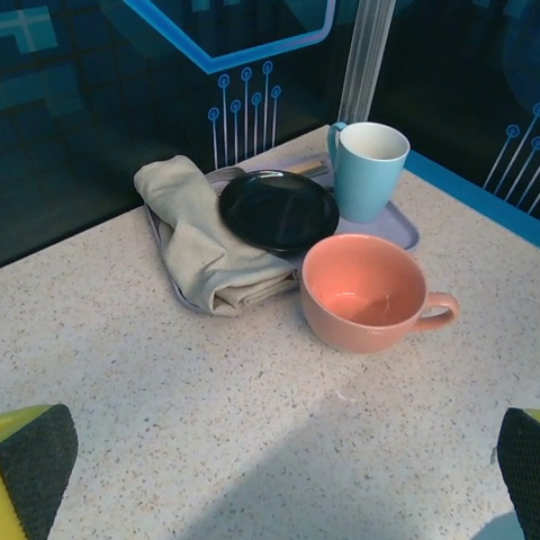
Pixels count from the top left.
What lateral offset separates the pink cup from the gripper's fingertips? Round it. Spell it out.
Three inches right.

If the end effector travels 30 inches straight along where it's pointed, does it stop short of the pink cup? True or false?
False.

